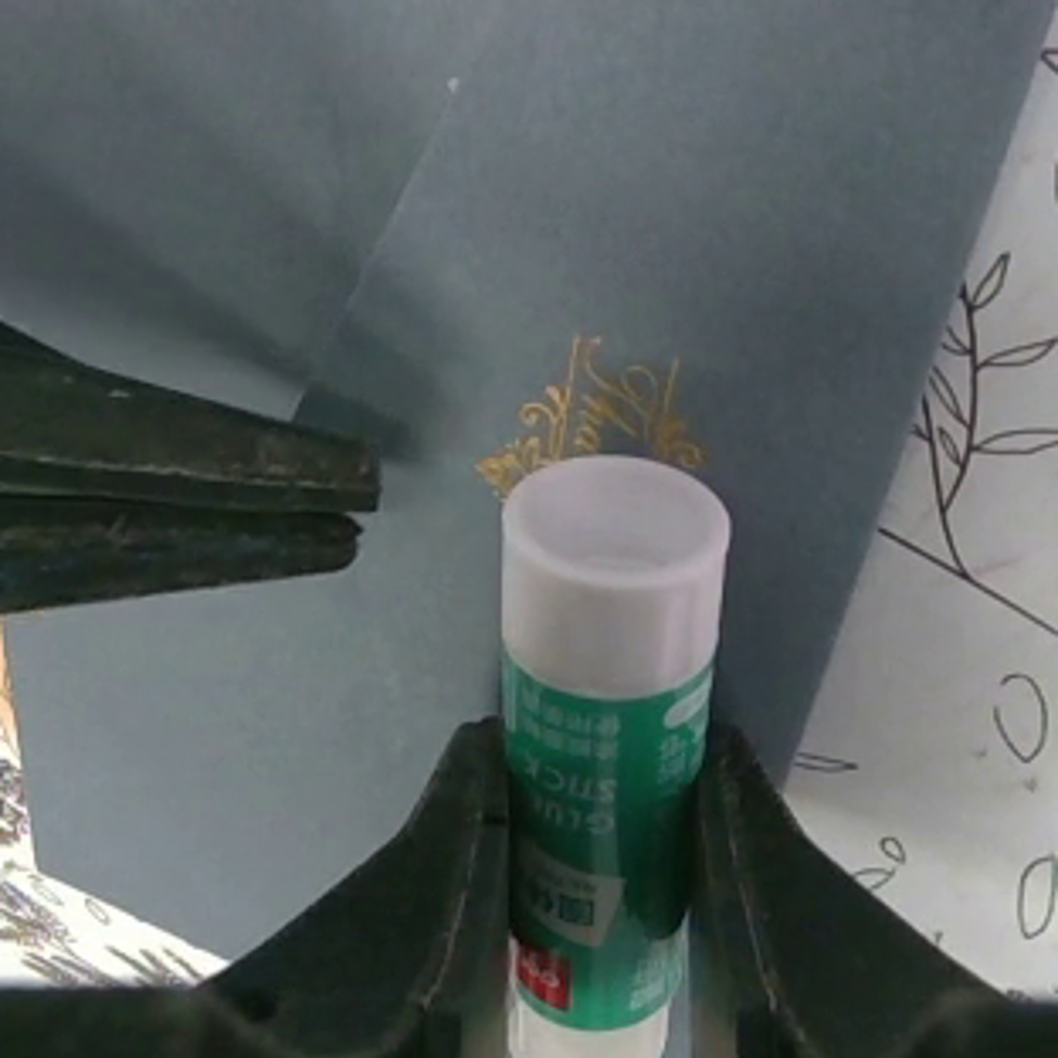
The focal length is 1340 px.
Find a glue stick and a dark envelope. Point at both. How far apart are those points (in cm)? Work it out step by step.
Glue stick: at (615, 540), depth: about 11.1 cm
Dark envelope: at (713, 150), depth: about 11.5 cm
Offset across the image: about 3.5 cm
Depth offset = 11.5 - 11.1 = 0.4 cm
Total distance = sqrt(offset across the image^2 + depth offset^2) = sqrt(3.5^2 + 0.4^2) = 3.5 cm
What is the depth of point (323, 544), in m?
0.117
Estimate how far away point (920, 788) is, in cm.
14.5
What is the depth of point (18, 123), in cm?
13.9
